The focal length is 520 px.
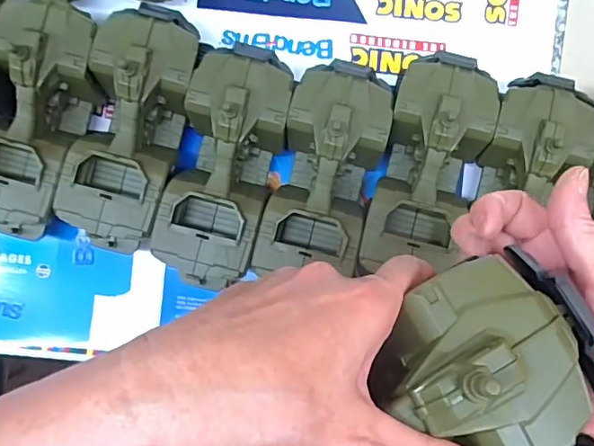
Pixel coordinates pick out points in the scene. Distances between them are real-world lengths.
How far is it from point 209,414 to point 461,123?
31.3 cm

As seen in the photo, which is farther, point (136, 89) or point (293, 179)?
point (293, 179)

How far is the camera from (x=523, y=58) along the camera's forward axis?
1.493 feet

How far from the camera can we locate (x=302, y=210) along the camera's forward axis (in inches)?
15.88

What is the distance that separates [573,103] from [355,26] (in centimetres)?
19.6

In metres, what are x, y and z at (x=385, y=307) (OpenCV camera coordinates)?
(0.033, 0.032, 0.194)

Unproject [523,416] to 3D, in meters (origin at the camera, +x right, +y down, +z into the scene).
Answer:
(0.085, 0.073, 0.191)

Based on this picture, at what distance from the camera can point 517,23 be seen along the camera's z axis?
45.7cm

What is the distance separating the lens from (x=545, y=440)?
19.0cm

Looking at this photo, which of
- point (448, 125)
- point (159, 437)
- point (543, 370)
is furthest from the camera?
point (448, 125)

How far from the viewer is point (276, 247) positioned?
406 mm

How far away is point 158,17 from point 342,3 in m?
0.16

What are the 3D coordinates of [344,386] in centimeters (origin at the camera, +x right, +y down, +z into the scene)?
(1.6, 5.4, 17.2)

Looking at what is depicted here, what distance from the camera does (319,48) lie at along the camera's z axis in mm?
469

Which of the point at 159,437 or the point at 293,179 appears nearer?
the point at 159,437

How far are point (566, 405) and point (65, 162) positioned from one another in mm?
376

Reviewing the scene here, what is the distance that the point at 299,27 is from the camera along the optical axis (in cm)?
47.2

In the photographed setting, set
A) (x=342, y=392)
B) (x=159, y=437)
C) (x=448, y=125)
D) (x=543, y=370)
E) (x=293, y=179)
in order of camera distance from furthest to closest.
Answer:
(x=293, y=179) > (x=448, y=125) > (x=543, y=370) > (x=342, y=392) > (x=159, y=437)

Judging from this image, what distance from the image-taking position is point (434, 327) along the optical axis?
200 millimetres

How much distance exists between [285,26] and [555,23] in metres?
0.24

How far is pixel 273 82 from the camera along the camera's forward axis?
1.336ft

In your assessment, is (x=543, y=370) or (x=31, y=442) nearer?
(x=31, y=442)

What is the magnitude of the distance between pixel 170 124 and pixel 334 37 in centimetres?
16.3
